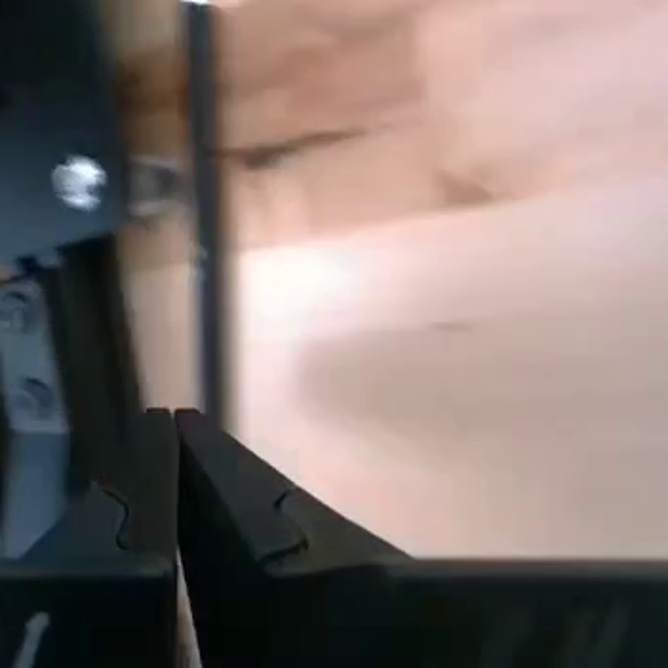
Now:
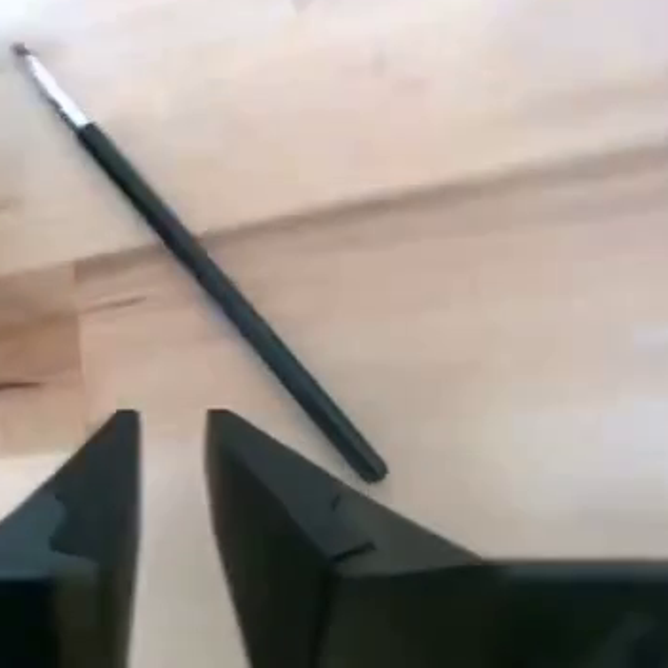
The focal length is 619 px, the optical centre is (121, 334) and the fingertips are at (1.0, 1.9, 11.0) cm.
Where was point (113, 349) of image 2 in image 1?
[480, 53]
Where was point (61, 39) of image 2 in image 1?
out of view
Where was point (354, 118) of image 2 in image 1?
out of view
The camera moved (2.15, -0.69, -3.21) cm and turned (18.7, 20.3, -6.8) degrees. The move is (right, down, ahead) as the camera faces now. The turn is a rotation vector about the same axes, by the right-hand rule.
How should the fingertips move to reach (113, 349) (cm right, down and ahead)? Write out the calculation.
In image 1: (480, 53)
Lens distortion: small
Without the rotation = (480, 53) rotated by (-18.7, -20.3, 6.8) degrees = (226, 316)
Shift in x = 226 - 113 = 113 px
Pixels from centre = 226 - 121 = 105 px
Depth = (focal length * move right - pixels from centre * move ahead) / shift = (619 * 2.15 - 105 * (-3.21)) / 113 = (1330.85 - (-337.05)) / 113 = 1667.9 / 113 = 14.8 cm
Right of the camera = (x - centre x) * depth / focal length = (113 - 121) * 14.8 / 619 = -0.2 cm
Down from the camera = (y - centre y) * depth / focal length = (349 - 334) * 14.8 / 619 = 0.4 cm
Offset = (right, down, depth) - fingertips = (-0.2, 0.4, 14.8) - (1.0, 1.9, 11.0) = (-1.2, -1.5, 3.8) cm
Between the fingers? no
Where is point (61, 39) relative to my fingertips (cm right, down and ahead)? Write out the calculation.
In image 1: out of view, so can't triangulate
Estimated depth ≈ 16.0 cm
Right of the camera = (x - centre x) * depth / focal length = (61 - 121) * 16.0 / 619 = -1.6 cm
Down from the camera = (y - centre y) * depth / focal length = (39 - 334) * 16.0 / 619 = -7.6 cm
Offset = (right, down, depth) - fingertips = (-1.6, -7.6, 16.0) - (1.0, 1.9, 11.0) = (-2.6, -9.5, 5.0) cm
Between the fingers? no
